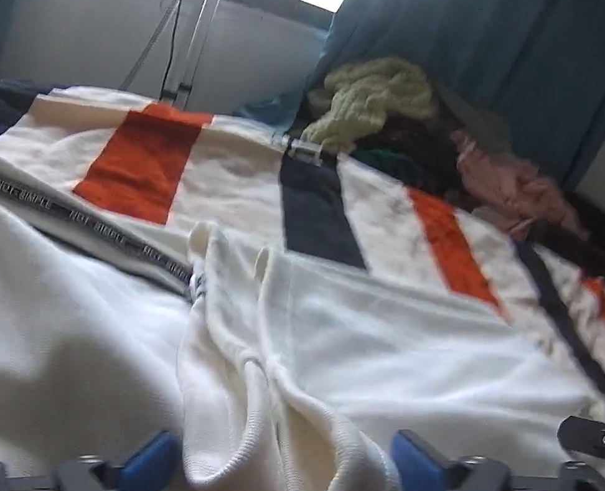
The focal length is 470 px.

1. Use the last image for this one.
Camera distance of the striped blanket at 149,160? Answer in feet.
approximately 1.6 feet
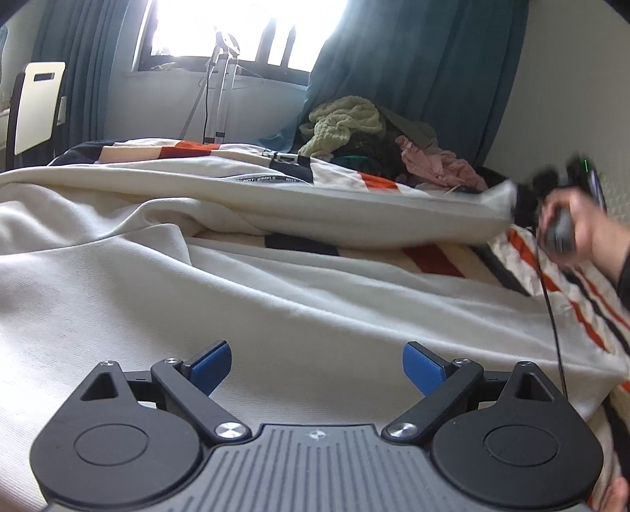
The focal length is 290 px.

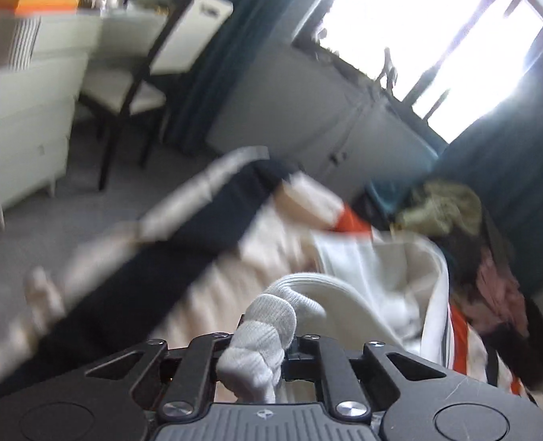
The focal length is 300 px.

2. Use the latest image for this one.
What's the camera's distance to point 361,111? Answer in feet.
approximately 5.1 feet
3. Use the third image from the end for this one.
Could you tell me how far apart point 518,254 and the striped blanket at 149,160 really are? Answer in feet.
approximately 2.0 feet
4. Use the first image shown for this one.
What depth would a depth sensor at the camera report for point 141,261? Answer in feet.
approximately 0.9 feet
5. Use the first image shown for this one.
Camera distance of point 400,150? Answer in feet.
approximately 4.7 feet
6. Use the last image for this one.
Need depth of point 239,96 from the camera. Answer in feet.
approximately 5.9 feet
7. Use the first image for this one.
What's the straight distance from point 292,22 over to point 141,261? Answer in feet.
approximately 5.3 feet
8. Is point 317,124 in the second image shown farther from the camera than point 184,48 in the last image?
yes
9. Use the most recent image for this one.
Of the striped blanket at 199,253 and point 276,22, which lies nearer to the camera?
the striped blanket at 199,253
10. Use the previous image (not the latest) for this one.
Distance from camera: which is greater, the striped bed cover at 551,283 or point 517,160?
point 517,160
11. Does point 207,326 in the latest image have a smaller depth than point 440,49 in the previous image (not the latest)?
yes
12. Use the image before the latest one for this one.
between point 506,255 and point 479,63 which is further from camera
point 479,63
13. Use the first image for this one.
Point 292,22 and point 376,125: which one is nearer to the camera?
point 376,125
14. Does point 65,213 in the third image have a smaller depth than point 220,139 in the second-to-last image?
yes
